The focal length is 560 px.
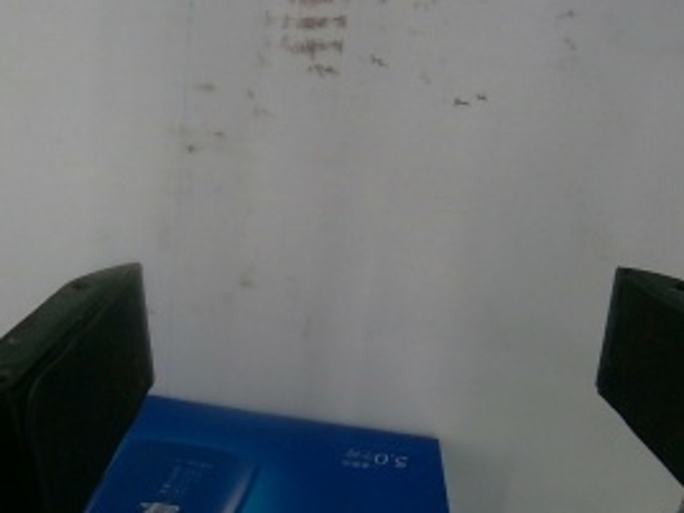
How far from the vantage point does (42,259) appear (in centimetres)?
30.5

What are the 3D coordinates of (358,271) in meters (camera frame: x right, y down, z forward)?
(0.008, 0.008, 0.293)

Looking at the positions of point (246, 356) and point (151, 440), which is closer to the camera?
point (151, 440)

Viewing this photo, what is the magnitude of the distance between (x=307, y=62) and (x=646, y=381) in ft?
0.74

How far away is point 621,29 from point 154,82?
0.737 feet

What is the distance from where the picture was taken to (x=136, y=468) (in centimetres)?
26.0

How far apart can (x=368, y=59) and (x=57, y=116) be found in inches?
6.49

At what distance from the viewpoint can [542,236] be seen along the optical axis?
0.927 feet

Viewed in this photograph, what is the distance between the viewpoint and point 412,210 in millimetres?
283

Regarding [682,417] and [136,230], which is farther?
[136,230]

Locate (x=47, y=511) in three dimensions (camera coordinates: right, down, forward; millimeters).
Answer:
(-35, 30, 64)

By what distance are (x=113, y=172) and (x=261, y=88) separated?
9.2 cm

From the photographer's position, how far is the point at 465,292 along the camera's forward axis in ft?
0.96

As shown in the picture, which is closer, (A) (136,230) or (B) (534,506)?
(A) (136,230)

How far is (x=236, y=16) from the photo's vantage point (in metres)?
0.27

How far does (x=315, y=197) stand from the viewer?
285 millimetres

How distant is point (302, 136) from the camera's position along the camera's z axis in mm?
278

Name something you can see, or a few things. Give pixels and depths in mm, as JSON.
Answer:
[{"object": "box", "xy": [264, 486], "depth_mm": 263}]
